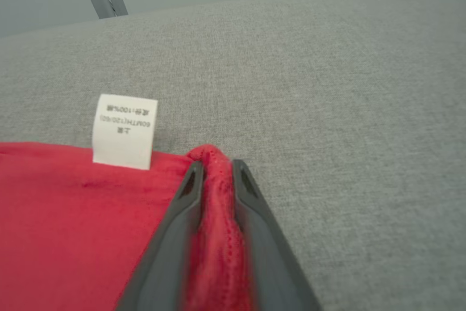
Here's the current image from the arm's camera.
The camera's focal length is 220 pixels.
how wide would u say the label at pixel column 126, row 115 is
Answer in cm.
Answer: 3 cm
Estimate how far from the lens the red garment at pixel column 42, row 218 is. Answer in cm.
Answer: 9 cm
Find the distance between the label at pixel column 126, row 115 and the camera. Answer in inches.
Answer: 4 in
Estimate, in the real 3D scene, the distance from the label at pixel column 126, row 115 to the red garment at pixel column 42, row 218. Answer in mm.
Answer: 56 mm
